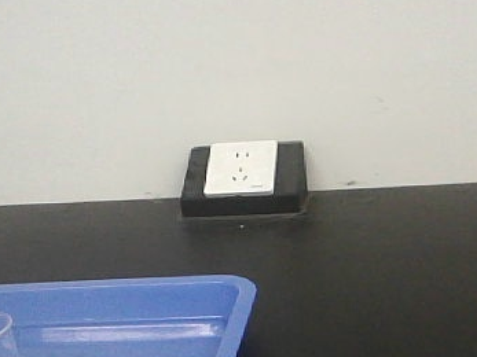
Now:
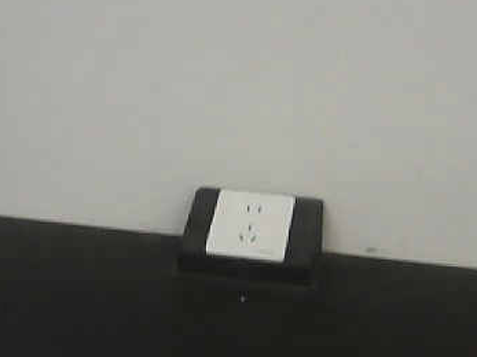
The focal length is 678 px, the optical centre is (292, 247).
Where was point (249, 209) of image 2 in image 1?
[238, 155]
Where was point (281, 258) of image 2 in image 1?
[270, 190]
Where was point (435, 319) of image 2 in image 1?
[410, 216]
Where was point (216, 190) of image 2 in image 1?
[207, 146]
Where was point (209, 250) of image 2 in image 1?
[207, 193]
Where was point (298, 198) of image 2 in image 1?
[280, 142]
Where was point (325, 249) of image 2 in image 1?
[310, 186]
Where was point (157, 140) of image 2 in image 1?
[150, 112]
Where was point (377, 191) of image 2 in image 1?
[348, 126]
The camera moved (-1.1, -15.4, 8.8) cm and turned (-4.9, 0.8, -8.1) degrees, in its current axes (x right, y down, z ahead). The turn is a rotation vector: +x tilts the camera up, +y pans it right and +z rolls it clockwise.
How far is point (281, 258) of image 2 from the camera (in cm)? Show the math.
In image 1: (270, 190)
Lens distortion: small
Corrected for the turn = (270, 190) rotated by (4.9, -0.8, 8.1) degrees = (273, 128)
Disparity in y = 128 - 258 = -130 px
Pixels from centre = 128 - 247 = -119 px
Depth = (focal length * move down - pixels from centre * move ahead) / disparity = (678 * (-15.4) - (-119) * 8.8) / (-130) = (-10441.2 - (-1047.2)) / (-130) = -9394 / (-130) = 72.3 cm
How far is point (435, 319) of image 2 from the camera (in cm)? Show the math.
In image 1: (410, 216)
Lens distortion: small
Corrected for the turn = (410, 216) rotated by (4.9, -0.8, 8.1) degrees = (408, 174)
Disparity in y = 174 - 319 = -145 px
Pixels from centre = 174 - 247 = -73 px
Depth = (focal length * move down - pixels from centre * move ahead) / disparity = (678 * (-15.4) - (-73) * 8.8) / (-145) = (-10441.2 - (-642.4)) / (-145) = -9798.8 / (-145) = 67.6 cm
